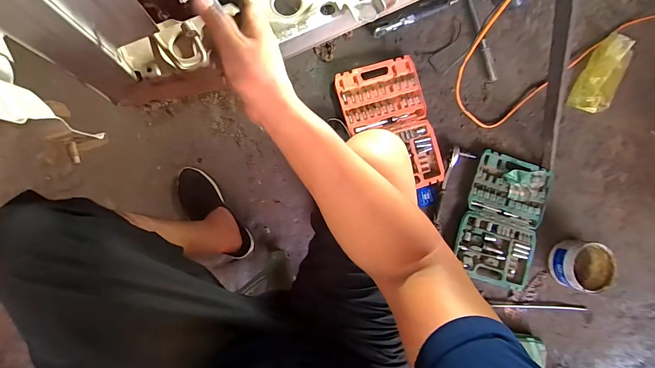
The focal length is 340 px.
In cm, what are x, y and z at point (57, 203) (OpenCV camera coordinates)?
(-40.4, 2.9, 50.9)

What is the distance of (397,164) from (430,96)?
64.4cm

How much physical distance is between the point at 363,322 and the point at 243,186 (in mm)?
603

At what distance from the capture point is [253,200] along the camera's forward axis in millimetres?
985

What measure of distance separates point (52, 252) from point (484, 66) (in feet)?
3.66

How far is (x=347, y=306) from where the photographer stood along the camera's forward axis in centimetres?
49.8

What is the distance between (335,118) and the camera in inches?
38.55

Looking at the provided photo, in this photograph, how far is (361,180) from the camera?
37.7 centimetres

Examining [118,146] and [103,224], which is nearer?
[103,224]

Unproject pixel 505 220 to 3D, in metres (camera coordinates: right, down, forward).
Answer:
(0.551, 0.114, 1.050)

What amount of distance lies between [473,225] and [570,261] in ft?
0.99

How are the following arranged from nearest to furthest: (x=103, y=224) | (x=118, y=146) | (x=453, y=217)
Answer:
(x=103, y=224) < (x=118, y=146) < (x=453, y=217)

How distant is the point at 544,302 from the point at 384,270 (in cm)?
96.7

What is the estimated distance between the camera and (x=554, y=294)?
108.5cm

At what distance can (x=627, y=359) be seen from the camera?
1120mm

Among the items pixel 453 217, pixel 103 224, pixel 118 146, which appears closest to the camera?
pixel 103 224

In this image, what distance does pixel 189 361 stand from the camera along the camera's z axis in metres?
0.48

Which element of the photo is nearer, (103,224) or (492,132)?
(103,224)

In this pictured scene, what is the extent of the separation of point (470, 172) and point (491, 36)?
418 millimetres

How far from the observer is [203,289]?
1.633 ft

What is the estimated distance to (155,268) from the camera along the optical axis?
1.668ft

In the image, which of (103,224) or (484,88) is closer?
(103,224)

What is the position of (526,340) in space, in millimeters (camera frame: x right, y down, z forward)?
(592, 466, 1009)
